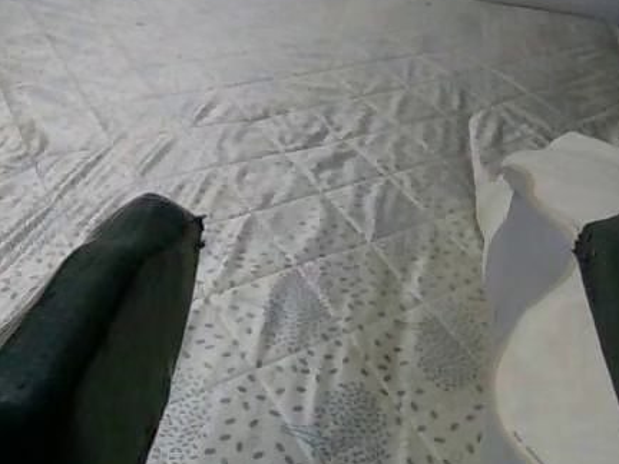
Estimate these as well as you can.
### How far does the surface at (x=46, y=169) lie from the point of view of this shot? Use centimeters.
69.9

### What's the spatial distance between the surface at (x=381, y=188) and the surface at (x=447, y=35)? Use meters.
0.509

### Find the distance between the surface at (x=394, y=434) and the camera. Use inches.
19.1

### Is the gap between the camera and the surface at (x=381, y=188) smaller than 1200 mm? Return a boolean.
true

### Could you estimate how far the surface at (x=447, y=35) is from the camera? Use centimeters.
107.9

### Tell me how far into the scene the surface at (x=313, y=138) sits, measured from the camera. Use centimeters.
78.9

